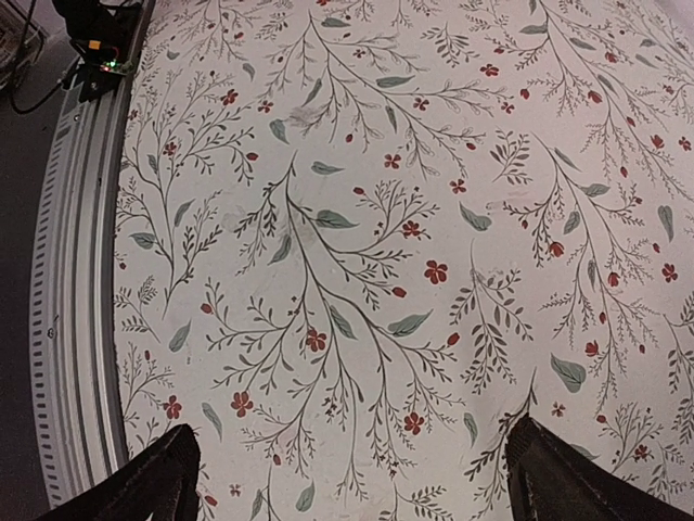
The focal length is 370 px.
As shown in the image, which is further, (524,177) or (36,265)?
(36,265)

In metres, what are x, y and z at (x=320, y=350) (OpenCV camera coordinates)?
(-0.019, 0.063, 0.250)

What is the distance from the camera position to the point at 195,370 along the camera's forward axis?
259 mm

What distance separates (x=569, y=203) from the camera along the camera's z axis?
248mm

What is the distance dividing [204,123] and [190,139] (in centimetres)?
2.1

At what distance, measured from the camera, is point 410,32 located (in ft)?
1.043

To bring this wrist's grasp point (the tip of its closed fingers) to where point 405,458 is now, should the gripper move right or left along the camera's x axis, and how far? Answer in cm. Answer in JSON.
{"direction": "right", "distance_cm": 3.6}

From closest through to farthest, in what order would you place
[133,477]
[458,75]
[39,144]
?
[133,477]
[458,75]
[39,144]

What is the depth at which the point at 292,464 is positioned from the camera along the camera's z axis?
0.230 m

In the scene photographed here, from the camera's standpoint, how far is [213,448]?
0.241 metres

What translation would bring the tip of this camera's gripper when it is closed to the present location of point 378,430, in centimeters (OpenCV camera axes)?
(1.9, 6.3, 13.5)

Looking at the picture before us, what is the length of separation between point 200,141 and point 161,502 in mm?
314

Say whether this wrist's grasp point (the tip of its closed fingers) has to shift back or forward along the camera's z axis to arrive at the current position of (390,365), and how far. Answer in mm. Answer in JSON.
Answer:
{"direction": "forward", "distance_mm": 146}

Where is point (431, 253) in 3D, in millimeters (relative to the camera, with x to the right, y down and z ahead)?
(58, -3, 256)

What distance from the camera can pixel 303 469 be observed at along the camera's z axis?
0.749 feet

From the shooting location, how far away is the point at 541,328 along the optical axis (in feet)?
0.752

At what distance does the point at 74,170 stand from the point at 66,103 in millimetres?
149

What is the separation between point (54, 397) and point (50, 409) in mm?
16

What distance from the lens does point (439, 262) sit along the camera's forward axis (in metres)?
0.253

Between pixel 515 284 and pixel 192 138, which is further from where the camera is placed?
pixel 192 138

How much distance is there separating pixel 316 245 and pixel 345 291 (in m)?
0.041

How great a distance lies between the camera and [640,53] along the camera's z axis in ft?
0.904

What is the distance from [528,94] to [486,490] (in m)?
0.317

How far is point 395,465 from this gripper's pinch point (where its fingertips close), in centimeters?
15.7

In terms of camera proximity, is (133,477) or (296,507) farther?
(296,507)

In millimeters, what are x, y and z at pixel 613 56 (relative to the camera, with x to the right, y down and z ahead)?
(277, -211, 278)

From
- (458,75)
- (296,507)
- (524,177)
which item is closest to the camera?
(296,507)
